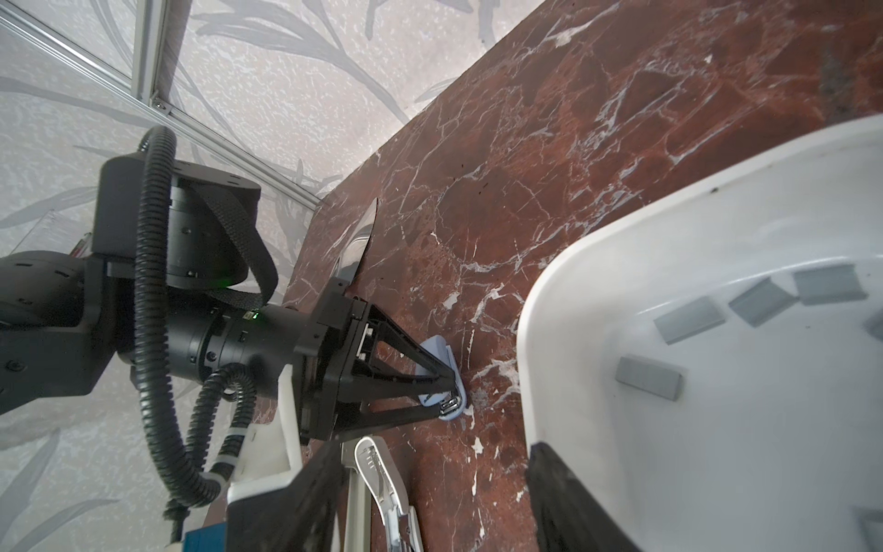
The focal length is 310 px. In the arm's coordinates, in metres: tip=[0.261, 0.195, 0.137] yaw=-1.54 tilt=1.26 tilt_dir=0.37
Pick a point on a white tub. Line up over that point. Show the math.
White tub: pixel (746, 466)
Spot straight below the gripper: (597, 484)
Error right in the image ≈ 0.063 m
Error up in the image ≈ 0.002 m
Image right, in the arm's axes = (cos(yaw), sin(yaw)) = (cos(-1.54), sin(-1.54)) = (0.031, -1.000)
Image up, in the arm's axes = (-sin(yaw), cos(yaw)) = (1.000, 0.031)
Move = error right · image right + error up · image up = 0.063 · (0.031, -1.000) + 0.002 · (1.000, 0.031) = (0.004, -0.063) m
Target = tip + move = (0.261, 0.195) + (0.004, -0.063) = (0.265, 0.132) m
Distance to move = √(0.004² + (-0.063)²) = 0.063 m
Lined up before the move (within 0.02 m)? 0.063 ≥ 0.02, so no
